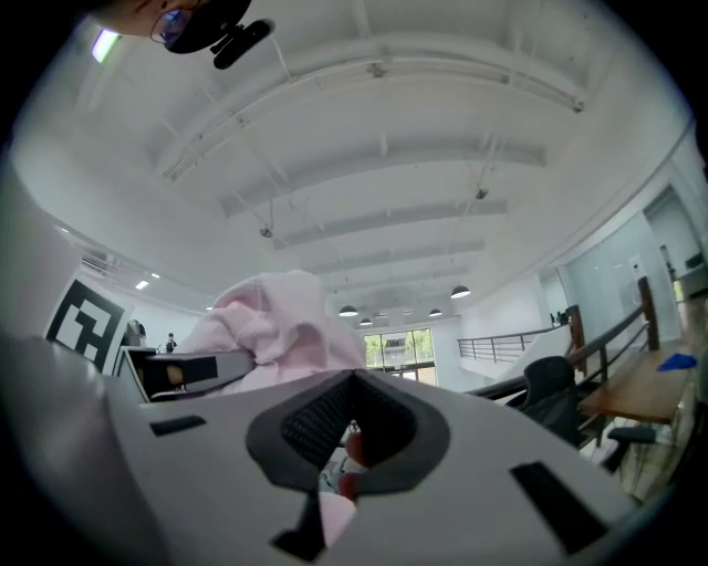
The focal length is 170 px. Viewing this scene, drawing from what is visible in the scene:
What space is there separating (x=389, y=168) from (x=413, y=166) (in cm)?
33.7

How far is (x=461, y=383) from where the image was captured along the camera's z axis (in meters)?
5.352

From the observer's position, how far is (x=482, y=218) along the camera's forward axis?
3179mm

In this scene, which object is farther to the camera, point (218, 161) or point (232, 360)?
point (218, 161)

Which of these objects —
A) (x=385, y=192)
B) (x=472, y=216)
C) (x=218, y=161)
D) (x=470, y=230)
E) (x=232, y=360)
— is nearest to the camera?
(x=232, y=360)

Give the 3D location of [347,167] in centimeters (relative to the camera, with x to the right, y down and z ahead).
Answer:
(-11.3, -167.7, 208.5)

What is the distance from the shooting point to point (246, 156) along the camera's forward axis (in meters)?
1.672

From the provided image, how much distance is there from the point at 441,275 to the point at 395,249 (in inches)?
81.47

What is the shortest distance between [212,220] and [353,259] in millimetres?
3491

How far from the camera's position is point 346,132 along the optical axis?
5.362ft

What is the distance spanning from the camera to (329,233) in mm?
3522

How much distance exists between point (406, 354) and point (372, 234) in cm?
507.0

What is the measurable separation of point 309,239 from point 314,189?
126.9cm

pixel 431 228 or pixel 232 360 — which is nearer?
pixel 232 360

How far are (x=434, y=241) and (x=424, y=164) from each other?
2.471 meters

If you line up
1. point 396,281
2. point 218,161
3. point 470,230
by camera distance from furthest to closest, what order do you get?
point 396,281
point 470,230
point 218,161

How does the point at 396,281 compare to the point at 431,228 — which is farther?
the point at 396,281

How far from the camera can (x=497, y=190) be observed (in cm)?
242.6

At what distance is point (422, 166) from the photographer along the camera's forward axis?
2054 millimetres

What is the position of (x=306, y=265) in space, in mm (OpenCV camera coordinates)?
(-1443, -570, 4796)

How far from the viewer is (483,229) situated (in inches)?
140.07

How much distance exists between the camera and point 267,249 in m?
3.510

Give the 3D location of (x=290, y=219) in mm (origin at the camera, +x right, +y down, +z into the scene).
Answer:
(-1310, -1318, 3088)
